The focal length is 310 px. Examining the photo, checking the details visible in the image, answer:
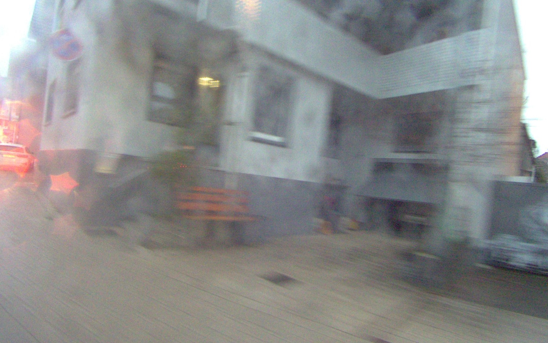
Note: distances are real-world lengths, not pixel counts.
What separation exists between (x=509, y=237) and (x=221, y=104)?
24.0 feet

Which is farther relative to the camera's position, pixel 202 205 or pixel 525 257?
pixel 525 257

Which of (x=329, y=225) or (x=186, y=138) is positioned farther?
(x=329, y=225)

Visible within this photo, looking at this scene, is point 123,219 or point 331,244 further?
point 331,244

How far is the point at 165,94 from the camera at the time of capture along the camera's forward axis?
7209mm

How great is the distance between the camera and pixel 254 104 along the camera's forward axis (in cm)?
658

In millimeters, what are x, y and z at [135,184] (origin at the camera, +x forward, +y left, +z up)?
(6580, 2895, -261)

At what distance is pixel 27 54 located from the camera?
6.12 metres

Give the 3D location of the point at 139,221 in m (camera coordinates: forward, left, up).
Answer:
(6.34, 2.71, -0.97)

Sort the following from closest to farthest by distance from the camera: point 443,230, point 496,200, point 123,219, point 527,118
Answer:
point 527,118 < point 443,230 < point 123,219 < point 496,200

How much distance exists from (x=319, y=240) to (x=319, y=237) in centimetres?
16

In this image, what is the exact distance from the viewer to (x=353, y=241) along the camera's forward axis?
25.3 ft

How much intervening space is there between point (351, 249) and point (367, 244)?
83cm

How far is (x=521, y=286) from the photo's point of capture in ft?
19.9

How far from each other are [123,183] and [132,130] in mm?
1073

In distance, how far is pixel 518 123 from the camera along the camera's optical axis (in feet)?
14.0

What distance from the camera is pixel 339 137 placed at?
10593 millimetres

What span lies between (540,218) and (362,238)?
4.02 meters

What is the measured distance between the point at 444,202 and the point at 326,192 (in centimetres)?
503

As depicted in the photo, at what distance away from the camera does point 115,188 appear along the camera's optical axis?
636 centimetres

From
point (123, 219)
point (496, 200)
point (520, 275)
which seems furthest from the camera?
point (496, 200)

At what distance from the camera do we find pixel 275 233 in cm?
709

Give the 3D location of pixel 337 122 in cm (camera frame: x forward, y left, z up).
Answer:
(1062, -215, 159)
